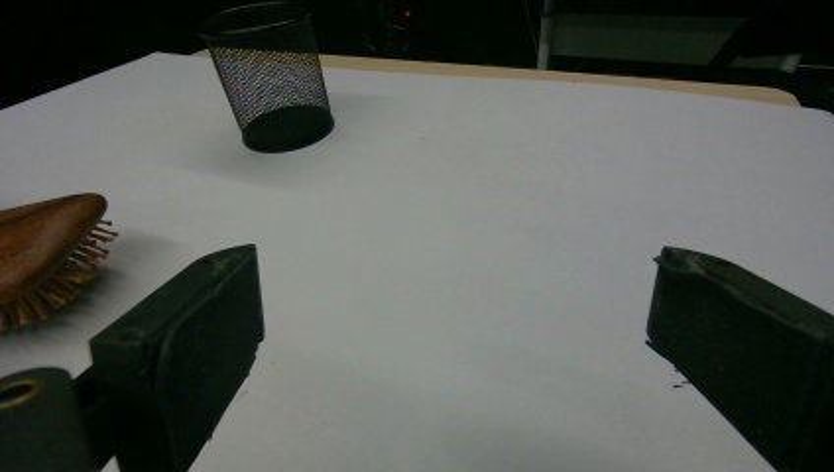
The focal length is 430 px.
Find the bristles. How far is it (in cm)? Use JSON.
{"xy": [58, 274], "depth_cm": 23.0}
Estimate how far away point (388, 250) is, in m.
0.255
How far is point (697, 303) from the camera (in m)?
0.077
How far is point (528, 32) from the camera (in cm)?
161.3
